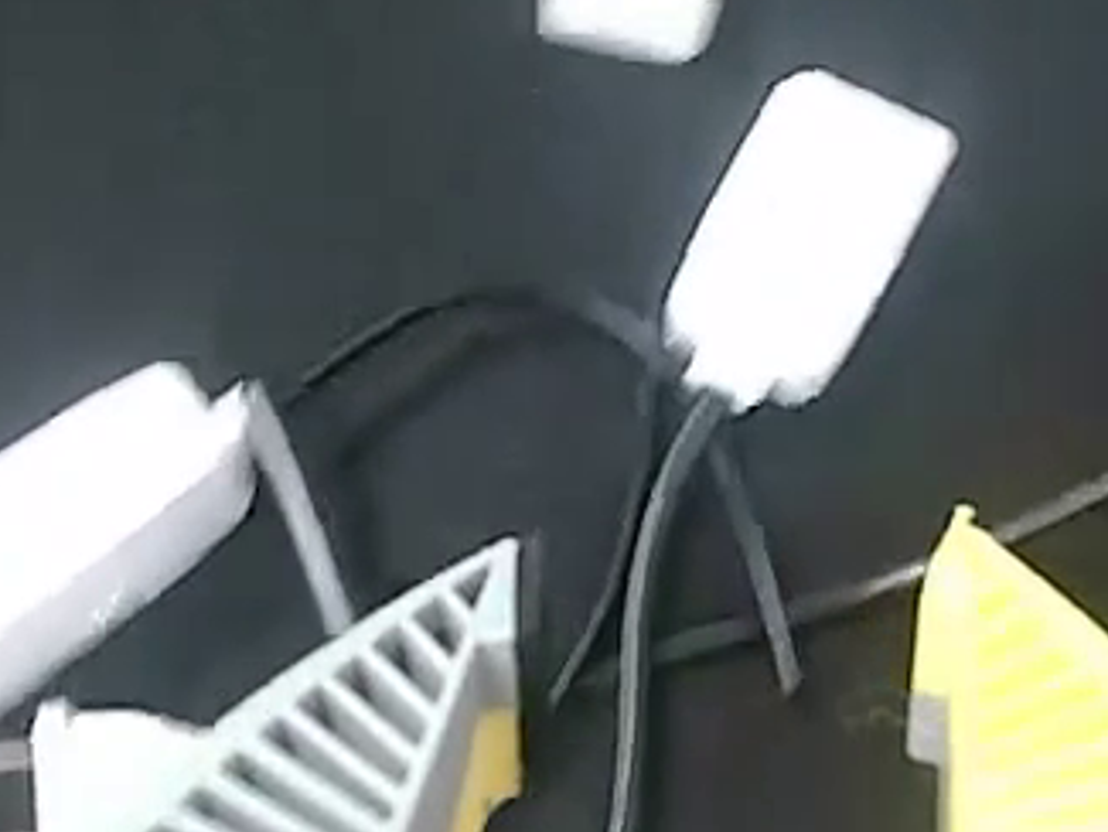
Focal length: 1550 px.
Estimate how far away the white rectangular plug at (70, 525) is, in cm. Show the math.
Real size ~ 2.9 cm
Edge pixels: (16, 445), (129, 612)
Apparent size = sqrt((129 - 16)**2 + (612 - 445)**2) = 202 px
Depth = focal length * real size / apparent size = 1550 * 2.9 / 202 = 22.3 cm
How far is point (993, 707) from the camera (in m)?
0.105
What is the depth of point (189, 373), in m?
0.254
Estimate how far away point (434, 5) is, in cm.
28.6
